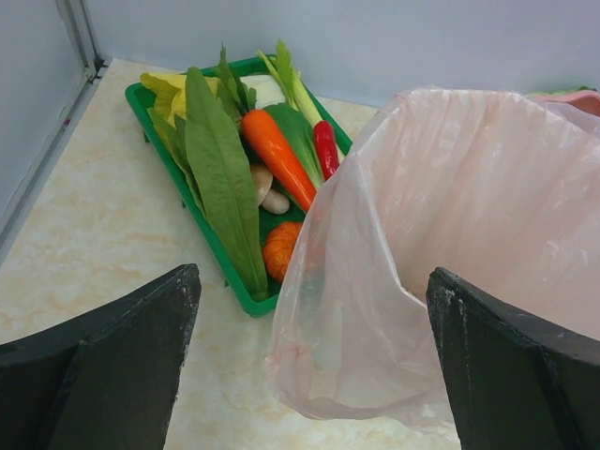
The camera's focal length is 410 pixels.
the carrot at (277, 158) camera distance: 48.8 centimetres
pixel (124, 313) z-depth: 9.7 centimetres
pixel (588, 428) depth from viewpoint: 6.1 centimetres
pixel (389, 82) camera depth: 69.2 centimetres
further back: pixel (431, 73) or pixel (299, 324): pixel (431, 73)
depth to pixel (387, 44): 63.5 centimetres
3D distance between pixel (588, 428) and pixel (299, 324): 27.3 centimetres
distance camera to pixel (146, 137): 56.6 centimetres
